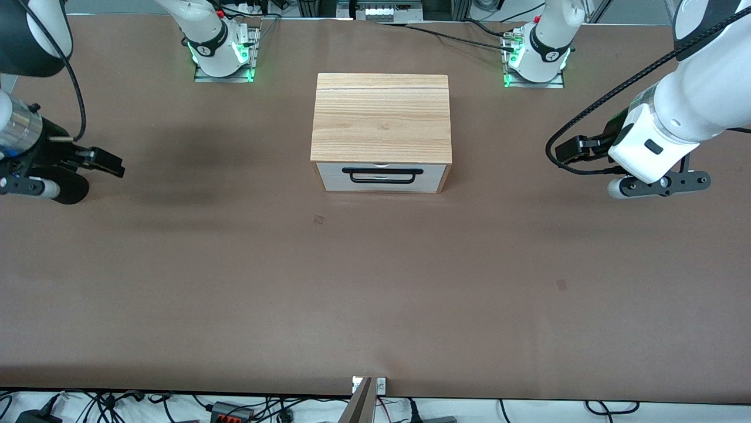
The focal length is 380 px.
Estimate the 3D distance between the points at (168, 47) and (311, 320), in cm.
104.9
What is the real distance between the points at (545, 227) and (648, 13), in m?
2.177
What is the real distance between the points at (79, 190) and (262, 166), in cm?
53.6
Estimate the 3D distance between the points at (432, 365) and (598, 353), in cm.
43.2
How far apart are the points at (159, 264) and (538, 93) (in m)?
1.267
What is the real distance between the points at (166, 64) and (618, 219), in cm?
151.3
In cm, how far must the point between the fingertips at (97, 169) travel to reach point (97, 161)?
11.4
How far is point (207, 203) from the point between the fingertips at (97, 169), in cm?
39.6
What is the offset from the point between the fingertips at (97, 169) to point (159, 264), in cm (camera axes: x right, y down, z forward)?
-6.5, 22.9, 32.8
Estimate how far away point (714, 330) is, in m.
1.010
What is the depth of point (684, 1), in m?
0.419
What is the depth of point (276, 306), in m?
1.032
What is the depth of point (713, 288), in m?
1.043
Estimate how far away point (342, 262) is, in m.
1.072
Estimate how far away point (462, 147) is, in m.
1.188
